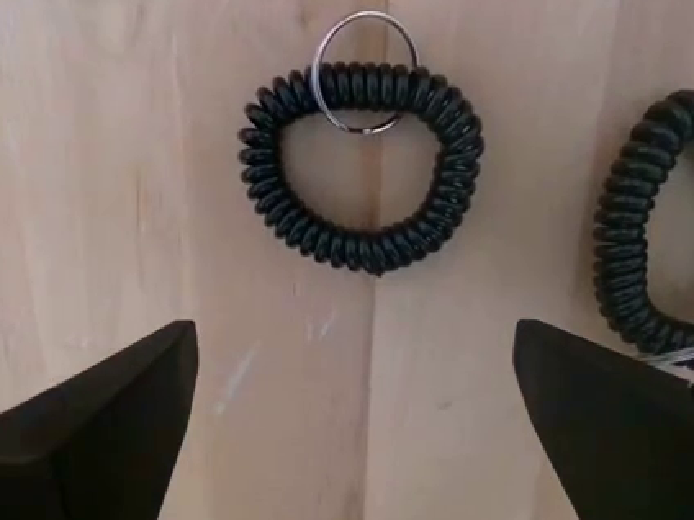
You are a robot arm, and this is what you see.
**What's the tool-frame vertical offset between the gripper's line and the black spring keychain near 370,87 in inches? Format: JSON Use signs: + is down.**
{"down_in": -2.0}

